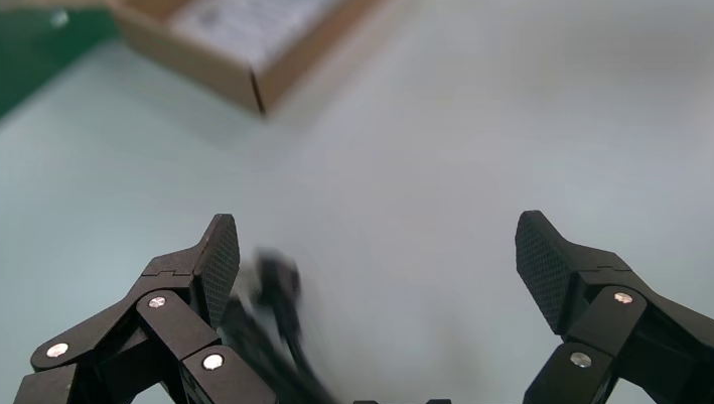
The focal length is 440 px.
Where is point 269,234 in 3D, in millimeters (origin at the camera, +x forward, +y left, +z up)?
(295, 59, -22)

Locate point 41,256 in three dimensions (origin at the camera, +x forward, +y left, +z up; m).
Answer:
(0.284, 0.209, -0.036)

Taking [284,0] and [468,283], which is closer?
[468,283]

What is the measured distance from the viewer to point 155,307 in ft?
0.339

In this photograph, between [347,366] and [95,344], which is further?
[347,366]

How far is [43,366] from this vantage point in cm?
8.7

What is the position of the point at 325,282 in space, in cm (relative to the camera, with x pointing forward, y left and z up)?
(28.1, 2.0, -5.2)

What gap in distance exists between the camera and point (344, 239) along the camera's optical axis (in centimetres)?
29.5

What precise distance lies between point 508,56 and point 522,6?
0.243 ft

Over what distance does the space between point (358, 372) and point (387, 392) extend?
0.065ft

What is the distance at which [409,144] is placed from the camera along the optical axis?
0.334 metres

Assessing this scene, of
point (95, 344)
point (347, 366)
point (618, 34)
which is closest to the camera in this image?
point (95, 344)

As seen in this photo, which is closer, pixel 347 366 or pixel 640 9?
pixel 347 366

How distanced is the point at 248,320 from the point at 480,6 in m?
0.352

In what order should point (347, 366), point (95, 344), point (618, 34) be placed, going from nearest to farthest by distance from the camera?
point (95, 344) < point (347, 366) < point (618, 34)

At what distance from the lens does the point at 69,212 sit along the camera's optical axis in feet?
0.993

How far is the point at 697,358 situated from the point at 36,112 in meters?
0.442

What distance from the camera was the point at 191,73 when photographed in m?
0.350

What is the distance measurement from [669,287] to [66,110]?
46.0 centimetres

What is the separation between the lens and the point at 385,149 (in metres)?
0.331

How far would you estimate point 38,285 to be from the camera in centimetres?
27.3

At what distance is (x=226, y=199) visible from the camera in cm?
30.6

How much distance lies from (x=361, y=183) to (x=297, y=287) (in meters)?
0.087
